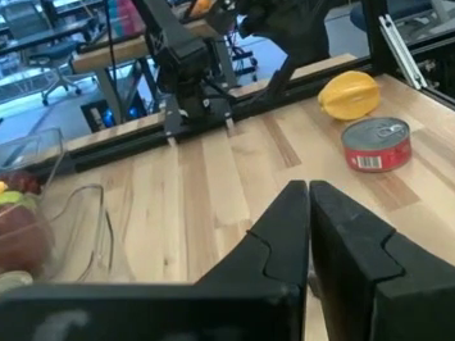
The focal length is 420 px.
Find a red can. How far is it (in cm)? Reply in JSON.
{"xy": [377, 136], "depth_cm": 51.0}
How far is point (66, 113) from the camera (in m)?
3.818
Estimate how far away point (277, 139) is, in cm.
65.2
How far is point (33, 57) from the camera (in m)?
3.912
